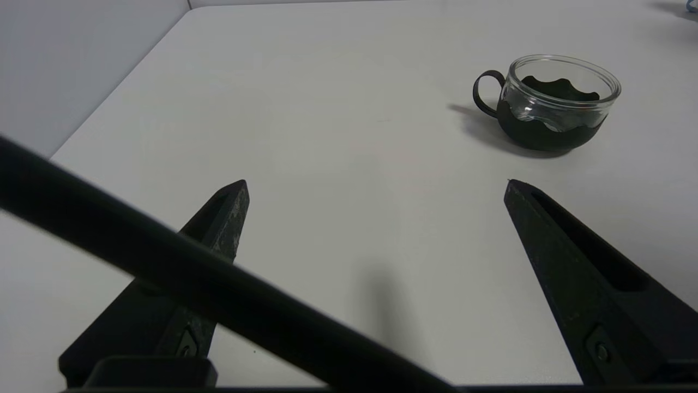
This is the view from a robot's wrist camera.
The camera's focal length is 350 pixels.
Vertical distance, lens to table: 7 inches
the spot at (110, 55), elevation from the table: 1 inch
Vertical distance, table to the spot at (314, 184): 0 inches
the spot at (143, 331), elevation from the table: 4 inches
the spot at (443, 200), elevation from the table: 0 inches
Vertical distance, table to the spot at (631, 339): 4 inches
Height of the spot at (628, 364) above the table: 4 inches
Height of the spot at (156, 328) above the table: 4 inches
